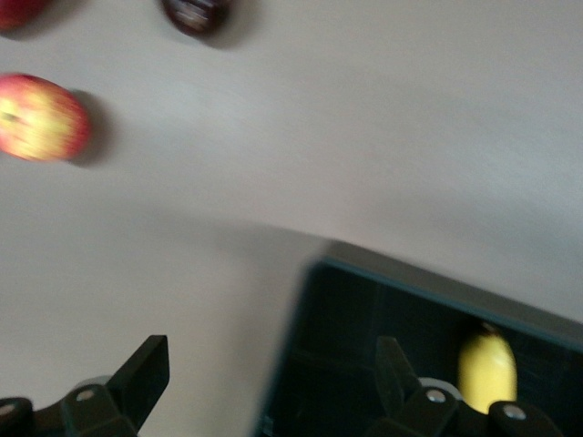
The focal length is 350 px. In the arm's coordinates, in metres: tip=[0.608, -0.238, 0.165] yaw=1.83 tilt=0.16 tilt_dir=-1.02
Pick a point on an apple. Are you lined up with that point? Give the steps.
Apple: at (46, 127)
Where the gripper would land: (311, 264)
Gap right in the picture ≈ -0.212 m
Gap up in the picture ≈ 0.126 m
Picture right, in the arm's axes = (cos(yaw), sin(yaw)) = (cos(1.83), sin(1.83)) = (-0.256, 0.967)
Picture up, in the arm's axes = (-sin(yaw), cos(yaw)) = (-0.967, -0.256)
Move = gap right · picture right + gap up · picture up = -0.212 · (-0.256, 0.967) + 0.126 · (-0.967, -0.256) = (-0.068, -0.237) m
Target = tip + move = (0.608, -0.238) + (-0.068, -0.237) = (0.540, -0.475) m
Distance to move = √((-0.068)² + (-0.237)²) = 0.247 m
Lined up (within 0.02 m)? 0.247 ≥ 0.02, so no
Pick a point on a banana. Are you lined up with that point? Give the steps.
Banana: at (486, 375)
Where the gripper would land: (311, 264)
Gap right in the picture ≈ 0.146 m
Gap up in the picture ≈ -0.080 m
Picture right, in the arm's axes = (cos(yaw), sin(yaw)) = (cos(1.83), sin(1.83)) = (-0.256, 0.967)
Picture up, in the arm's axes = (-sin(yaw), cos(yaw)) = (-0.967, -0.256)
Move = gap right · picture right + gap up · picture up = 0.146 · (-0.256, 0.967) + (-0.080) · (-0.967, -0.256) = (0.040, 0.162) m
Target = tip + move = (0.608, -0.238) + (0.040, 0.162) = (0.648, -0.076) m
Distance to move = √(0.040² + 0.162²) = 0.167 m
Lined up (within 0.02 m)? 0.167 ≥ 0.02, so no
